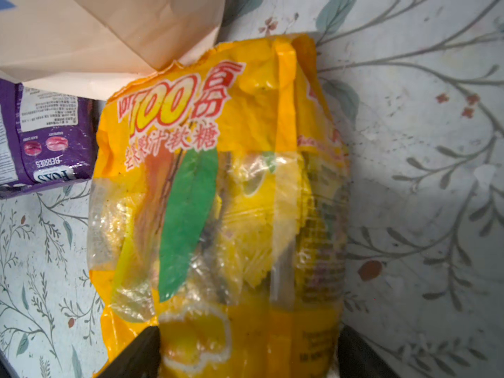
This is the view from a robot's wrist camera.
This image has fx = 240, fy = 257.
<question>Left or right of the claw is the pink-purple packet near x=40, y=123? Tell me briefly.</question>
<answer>Left, no doubt.</answer>
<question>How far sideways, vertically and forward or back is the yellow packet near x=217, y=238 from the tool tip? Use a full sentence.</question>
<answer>The yellow packet near x=217, y=238 is 10 mm to the left, 41 mm up and 7 mm forward.</answer>
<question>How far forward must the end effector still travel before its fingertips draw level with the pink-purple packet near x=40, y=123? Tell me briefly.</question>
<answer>About 138 mm.</answer>
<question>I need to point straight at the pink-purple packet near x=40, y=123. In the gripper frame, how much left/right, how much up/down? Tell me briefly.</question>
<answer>Shift 165 mm to the left and 57 mm up.</answer>
